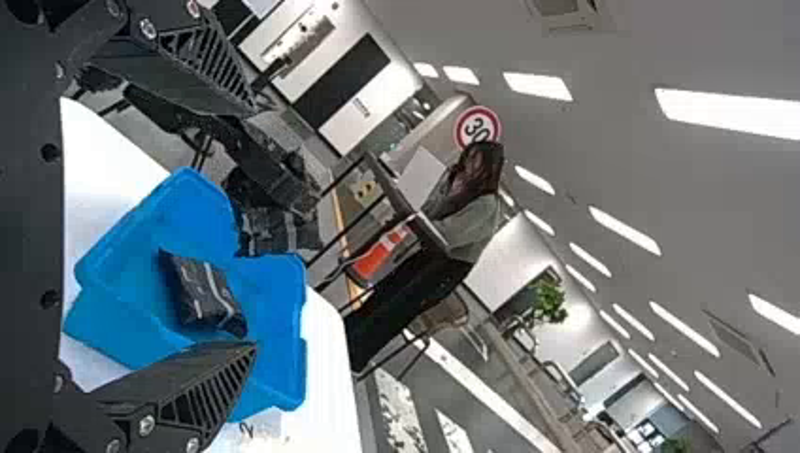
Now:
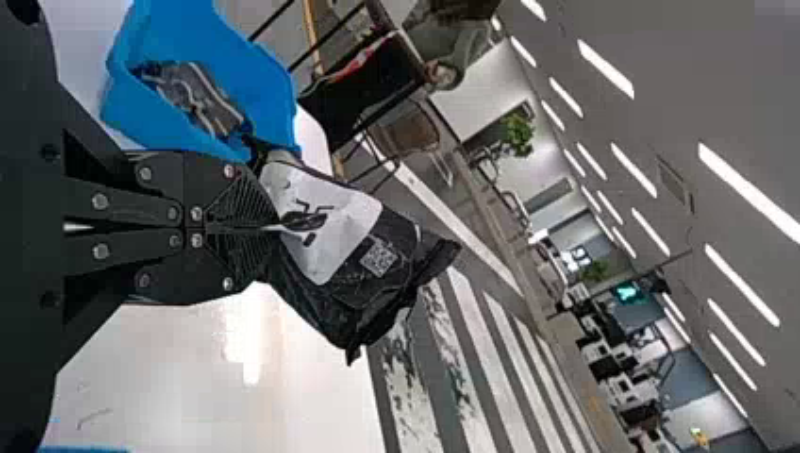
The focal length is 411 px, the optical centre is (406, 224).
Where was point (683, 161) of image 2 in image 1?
[737, 314]
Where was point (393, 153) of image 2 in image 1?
[421, 331]
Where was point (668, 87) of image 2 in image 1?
[693, 241]
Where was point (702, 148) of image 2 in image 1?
[755, 299]
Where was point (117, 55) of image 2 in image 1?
[91, 261]
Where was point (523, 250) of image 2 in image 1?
[581, 431]
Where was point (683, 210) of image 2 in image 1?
[759, 370]
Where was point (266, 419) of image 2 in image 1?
out of view
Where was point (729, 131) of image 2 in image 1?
[777, 279]
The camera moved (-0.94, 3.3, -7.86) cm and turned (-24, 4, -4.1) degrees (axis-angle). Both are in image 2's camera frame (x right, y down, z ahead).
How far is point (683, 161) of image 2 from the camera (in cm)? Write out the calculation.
In image 1: (737, 314)
Lens distortion: small
Without the rotation = (737, 314) rotated by (24, -4, 4.1) degrees = (688, 160)
Shift in x = 688 − 683 = 5 px, too small to triangulate
Depth by eye ≈ 477.2 cm
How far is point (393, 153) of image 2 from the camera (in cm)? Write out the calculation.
In image 1: (421, 331)
Lens distortion: small
Without the rotation = (421, 331) rotated by (24, -4, 4.1) degrees = (391, 156)
Shift in y = 156 − 153 = 3 px, too small to triangulate
Depth by eye ≈ 274.5 cm
